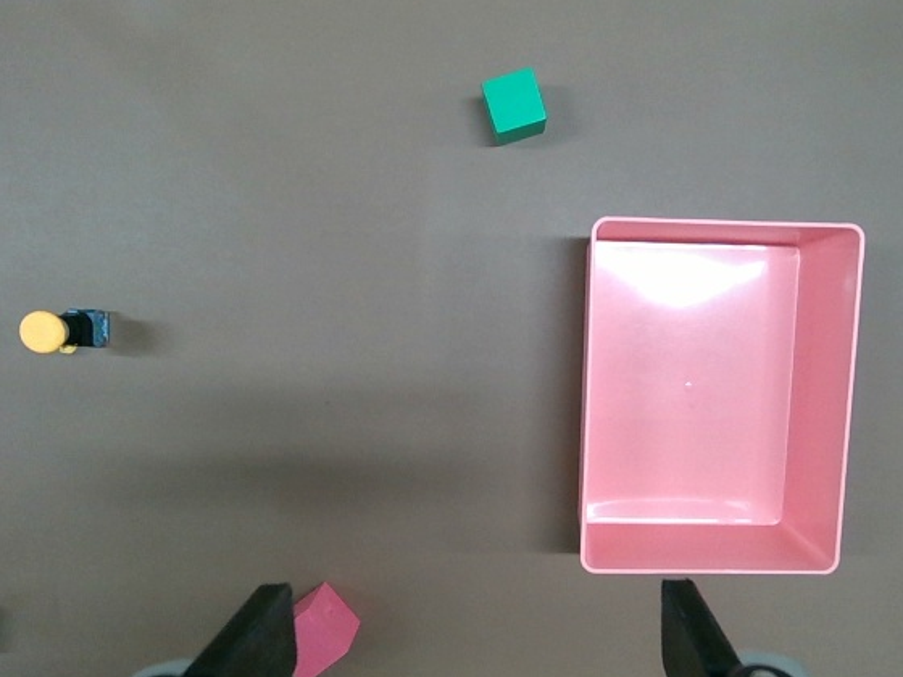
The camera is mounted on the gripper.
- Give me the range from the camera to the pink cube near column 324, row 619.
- about 61.6 cm
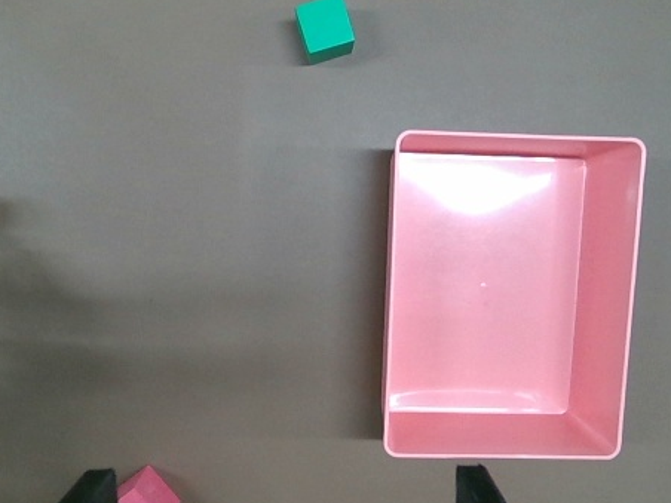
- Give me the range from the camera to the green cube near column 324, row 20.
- about 58.4 cm
